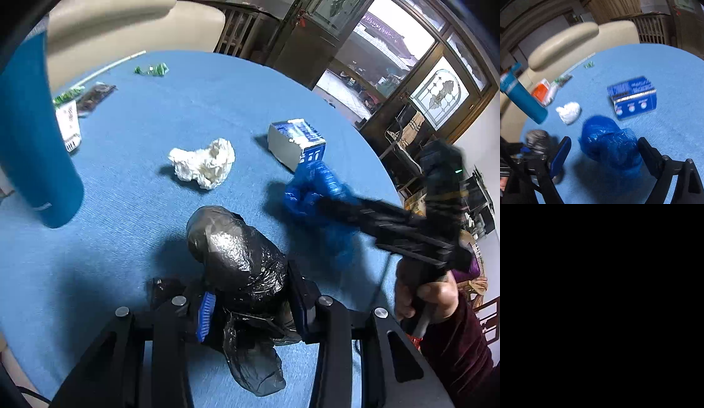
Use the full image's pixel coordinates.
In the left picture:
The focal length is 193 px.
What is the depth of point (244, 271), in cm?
9.2
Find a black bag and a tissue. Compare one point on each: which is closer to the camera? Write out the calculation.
Black bag: at (238, 251), depth ≈ 9.3 cm
Tissue: at (203, 162), depth ≈ 18.2 cm
Compare the depths: 9.3 < 18.2
Answer: black bag
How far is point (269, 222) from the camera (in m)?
0.211
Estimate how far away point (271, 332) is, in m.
0.096
